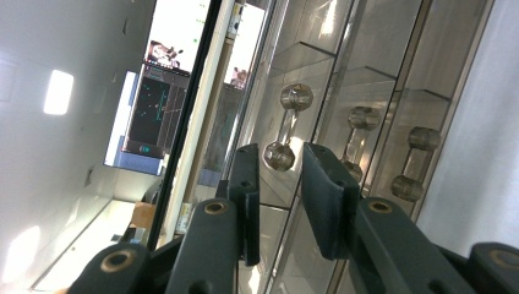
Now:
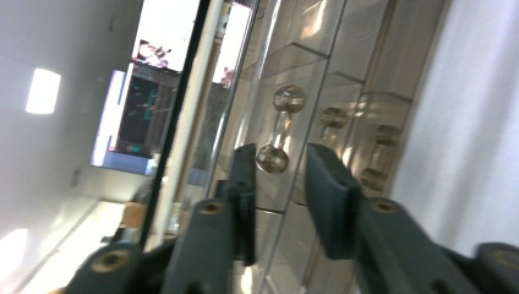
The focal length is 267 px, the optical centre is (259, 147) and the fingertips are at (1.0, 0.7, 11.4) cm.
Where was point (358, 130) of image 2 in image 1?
[390, 132]
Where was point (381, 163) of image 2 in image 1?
[416, 170]
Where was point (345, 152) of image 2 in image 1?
[375, 157]
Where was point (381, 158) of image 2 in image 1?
[416, 164]
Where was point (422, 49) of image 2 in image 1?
[465, 40]
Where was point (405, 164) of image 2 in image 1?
[445, 171]
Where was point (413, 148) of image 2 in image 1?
[453, 153]
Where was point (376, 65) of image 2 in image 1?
[412, 58]
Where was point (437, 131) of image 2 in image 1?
[483, 134]
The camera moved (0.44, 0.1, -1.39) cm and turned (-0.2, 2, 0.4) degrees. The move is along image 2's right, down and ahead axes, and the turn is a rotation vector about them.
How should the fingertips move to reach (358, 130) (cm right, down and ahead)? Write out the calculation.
Match in image 1: (390, 132)
Lens distortion: small
With the camera's turn undone = (390, 132) rotated by (0.2, -2, -0.4) degrees = (379, 130)
Parallax in x = 379 − 358 = 21 px
Pixels from centre = 379 − 259 = 120 px
Depth = (focal length × move right − pixels from centre × move ahead) / parallax = (267 × 0.44 − 120 × (-1.39)) / 21 = (117.48 − (-166.8)) / 21 = 284.28 / 21 = 13.5 cm
Right of the camera = (x − centre x) × depth / focal length = (358 − 259) × 13.5 / 267 = 5.0 cm
Down from the camera = (y − centre y) × depth / focal length = (130 − 147) × 13.5 / 267 = -0.9 cm
Offset = (right, down, depth) − fingertips = (5.0, -0.9, 13.5) − (1.0, 0.7, 11.4) = (4.0, -1.6, 2.1) cm
Between the fingers? no
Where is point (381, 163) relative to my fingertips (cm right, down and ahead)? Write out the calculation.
Match in image 1: (416, 170)
Lens distortion: small
With the camera's turn undone = (416, 170) rotated by (0.2, -2, -0.4) degrees = (404, 168)
Parallax in x = 404 − 381 = 23 px
Pixels from centre = 404 − 259 = 145 px
Depth = (focal length × move right − pixels from centre × move ahead) / parallax = (267 × 0.44 − 145 × (-1.39)) / 23 = (117.48 − (-201.55)) / 23 = 319.03 / 23 = 13.9 cm
Right of the camera = (x − centre x) × depth / focal length = (381 − 259) × 13.9 / 267 = 6.4 cm
Down from the camera = (y − centre y) × depth / focal length = (163 − 147) × 13.9 / 267 = 0.8 cm
Offset = (right, down, depth) − fingertips = (6.4, 0.8, 13.9) − (1.0, 0.7, 11.4) = (5.4, 0.1, 2.5) cm
Between the fingers? no
